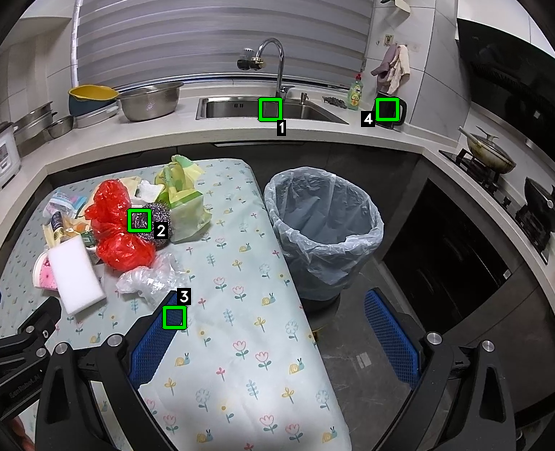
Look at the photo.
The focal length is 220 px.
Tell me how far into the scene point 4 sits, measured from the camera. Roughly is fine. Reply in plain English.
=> Its depth is about 838 mm.
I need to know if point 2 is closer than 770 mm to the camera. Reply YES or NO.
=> YES
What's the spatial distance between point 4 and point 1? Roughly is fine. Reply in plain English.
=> ~564 mm
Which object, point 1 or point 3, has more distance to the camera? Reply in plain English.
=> Farther: point 1
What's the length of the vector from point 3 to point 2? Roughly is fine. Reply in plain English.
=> Close to 282 mm.
